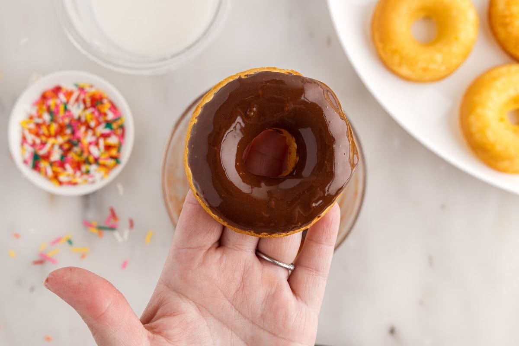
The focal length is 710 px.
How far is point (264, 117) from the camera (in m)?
0.343
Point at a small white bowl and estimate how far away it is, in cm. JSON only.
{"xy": [34, 96], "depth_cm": 44.0}
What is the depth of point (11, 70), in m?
0.451
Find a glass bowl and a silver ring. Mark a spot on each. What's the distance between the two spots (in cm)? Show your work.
Glass bowl: at (181, 186), depth ≈ 43.3 cm
Silver ring: at (275, 261), depth ≈ 38.8 cm
Gap across the image ≈ 6.9 cm
Depth gap = 43.3 - 38.8 = 4.5 cm
Total distance = √(gap across the image² + depth gap²) = √(6.9² + 4.5²) = 8.2 cm
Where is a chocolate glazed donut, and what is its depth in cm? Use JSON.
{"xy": [304, 142], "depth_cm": 34.6}
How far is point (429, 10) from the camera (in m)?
0.435
